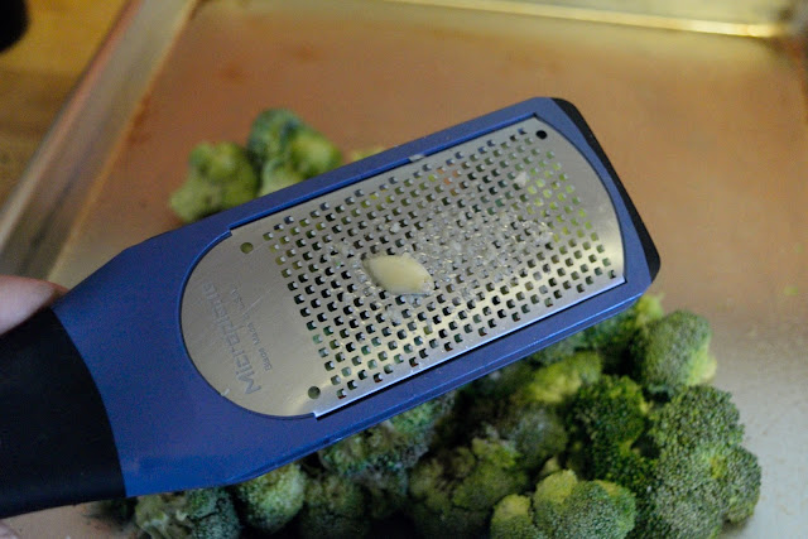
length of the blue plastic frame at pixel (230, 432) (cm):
15.5
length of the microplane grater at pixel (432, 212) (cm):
12.8
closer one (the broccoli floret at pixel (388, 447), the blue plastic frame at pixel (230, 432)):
blue plastic frame
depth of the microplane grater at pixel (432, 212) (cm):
32.2
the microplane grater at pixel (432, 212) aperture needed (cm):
5.7
